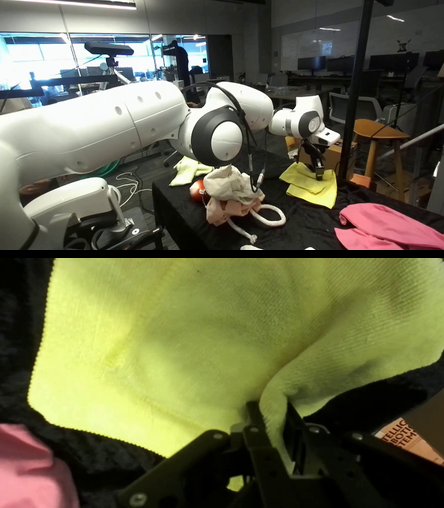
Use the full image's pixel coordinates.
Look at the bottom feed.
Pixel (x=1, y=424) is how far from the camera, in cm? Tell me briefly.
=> Pixel (x=1, y=424) appears at a camera distance of 18.6 cm.
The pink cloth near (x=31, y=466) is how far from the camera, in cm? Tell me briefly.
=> The pink cloth near (x=31, y=466) appears at a camera distance of 17.7 cm.
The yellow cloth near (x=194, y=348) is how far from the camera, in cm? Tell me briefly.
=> The yellow cloth near (x=194, y=348) appears at a camera distance of 14.3 cm.
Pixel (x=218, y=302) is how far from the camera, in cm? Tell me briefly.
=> Pixel (x=218, y=302) appears at a camera distance of 13.4 cm.
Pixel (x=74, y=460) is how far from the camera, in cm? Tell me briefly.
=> Pixel (x=74, y=460) appears at a camera distance of 20.3 cm.
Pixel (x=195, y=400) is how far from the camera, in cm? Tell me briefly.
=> Pixel (x=195, y=400) appears at a camera distance of 15.7 cm.
